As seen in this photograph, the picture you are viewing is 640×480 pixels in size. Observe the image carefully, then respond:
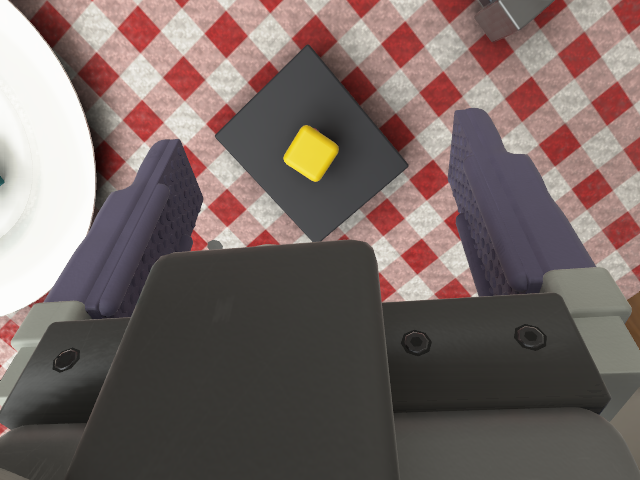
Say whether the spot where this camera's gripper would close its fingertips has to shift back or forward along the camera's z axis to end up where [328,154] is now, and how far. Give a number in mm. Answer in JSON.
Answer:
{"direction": "forward", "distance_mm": 147}

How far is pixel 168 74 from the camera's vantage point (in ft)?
1.140

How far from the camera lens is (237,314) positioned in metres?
0.050

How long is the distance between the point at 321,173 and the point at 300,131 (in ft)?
0.109

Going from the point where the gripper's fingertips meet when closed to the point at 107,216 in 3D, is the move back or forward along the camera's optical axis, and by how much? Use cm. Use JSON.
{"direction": "back", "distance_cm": 3.5}

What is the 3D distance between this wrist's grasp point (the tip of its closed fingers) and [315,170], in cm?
15.2

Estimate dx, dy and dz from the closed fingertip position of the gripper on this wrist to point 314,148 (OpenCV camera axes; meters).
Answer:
(-0.003, -0.035, 0.146)

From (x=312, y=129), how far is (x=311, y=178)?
3.5 centimetres

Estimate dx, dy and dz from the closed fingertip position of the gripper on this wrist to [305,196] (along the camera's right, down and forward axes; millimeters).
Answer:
(-11, -5, 186)

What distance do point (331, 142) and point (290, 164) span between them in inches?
1.32

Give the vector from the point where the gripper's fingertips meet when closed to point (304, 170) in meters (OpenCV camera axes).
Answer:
(-0.010, -0.020, 0.151)

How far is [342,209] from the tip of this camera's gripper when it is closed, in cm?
19.0

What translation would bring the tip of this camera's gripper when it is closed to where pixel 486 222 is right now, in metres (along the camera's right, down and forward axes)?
(0.042, 0.026, -0.051)

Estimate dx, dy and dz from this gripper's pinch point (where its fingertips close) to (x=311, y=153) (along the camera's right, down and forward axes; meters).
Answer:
(-0.005, -0.032, 0.147)

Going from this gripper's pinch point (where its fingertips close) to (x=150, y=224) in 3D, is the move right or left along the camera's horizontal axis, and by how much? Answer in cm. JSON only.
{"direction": "left", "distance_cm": 4.7}

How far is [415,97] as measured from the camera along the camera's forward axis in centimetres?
34.9

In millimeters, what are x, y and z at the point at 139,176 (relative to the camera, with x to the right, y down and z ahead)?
(-58, -20, 135)

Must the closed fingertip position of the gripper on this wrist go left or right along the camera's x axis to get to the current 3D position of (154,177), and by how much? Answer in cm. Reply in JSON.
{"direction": "left", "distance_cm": 5.1}

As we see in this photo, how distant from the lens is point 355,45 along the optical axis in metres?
0.339

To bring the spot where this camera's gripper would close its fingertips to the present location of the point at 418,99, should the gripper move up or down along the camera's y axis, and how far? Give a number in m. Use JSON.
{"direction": "up", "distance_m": 0.086}
